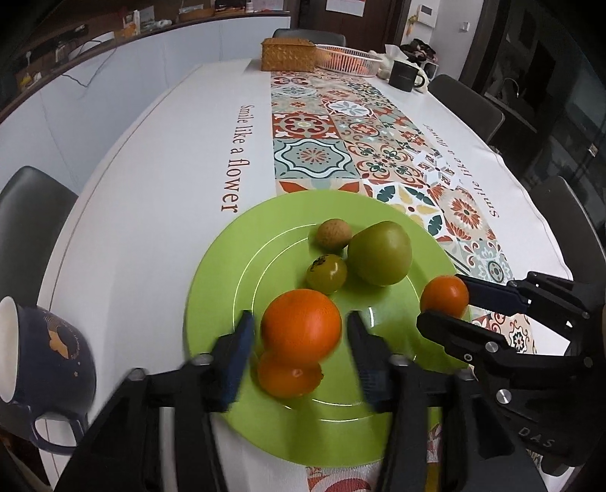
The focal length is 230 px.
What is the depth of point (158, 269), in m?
0.177
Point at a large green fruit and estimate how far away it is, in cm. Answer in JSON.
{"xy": [379, 253], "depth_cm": 14.9}
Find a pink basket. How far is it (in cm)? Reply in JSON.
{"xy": [337, 58], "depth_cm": 52.0}
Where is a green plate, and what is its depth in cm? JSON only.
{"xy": [261, 257], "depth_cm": 17.9}
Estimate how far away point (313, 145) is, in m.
0.289
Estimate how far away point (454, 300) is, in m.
0.111
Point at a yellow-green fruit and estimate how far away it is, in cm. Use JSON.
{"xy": [327, 274], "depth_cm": 15.7}
